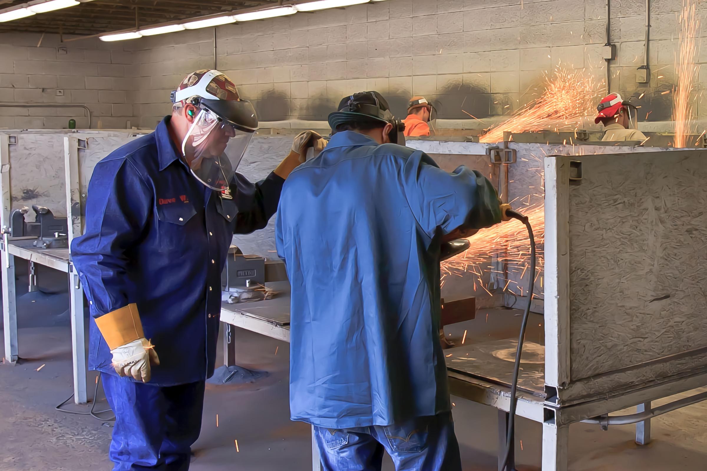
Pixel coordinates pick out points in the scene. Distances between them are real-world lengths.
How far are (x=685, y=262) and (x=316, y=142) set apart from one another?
4.01 ft

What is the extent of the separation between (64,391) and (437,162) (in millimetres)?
2365

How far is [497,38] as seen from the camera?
7.23 metres

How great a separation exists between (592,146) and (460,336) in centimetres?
120

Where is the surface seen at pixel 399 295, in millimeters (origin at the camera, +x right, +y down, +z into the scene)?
(106, 139, 1550)

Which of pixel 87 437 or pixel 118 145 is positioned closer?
pixel 87 437

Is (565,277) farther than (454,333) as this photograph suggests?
No

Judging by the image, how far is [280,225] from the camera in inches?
69.2

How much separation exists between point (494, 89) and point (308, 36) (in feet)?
10.00

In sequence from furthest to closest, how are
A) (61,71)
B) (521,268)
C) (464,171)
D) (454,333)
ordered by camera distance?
(61,71), (521,268), (454,333), (464,171)

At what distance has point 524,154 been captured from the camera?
11.0 feet

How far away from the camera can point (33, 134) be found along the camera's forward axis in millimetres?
4676

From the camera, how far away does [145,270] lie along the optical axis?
1889mm

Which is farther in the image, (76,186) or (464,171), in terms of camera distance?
(76,186)

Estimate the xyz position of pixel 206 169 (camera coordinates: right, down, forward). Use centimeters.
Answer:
(-43, -19, 195)

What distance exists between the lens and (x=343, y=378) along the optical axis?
5.13ft

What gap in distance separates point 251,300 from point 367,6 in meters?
6.58

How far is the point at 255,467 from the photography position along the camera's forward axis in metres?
2.77

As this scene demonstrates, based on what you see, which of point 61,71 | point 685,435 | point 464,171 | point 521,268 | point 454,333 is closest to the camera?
point 464,171

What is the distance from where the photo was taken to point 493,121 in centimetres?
734

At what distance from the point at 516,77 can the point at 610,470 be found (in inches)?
206

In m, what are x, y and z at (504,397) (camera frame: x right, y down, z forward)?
(0.37, 0.40, 1.65)

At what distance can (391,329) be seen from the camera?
1.54 m
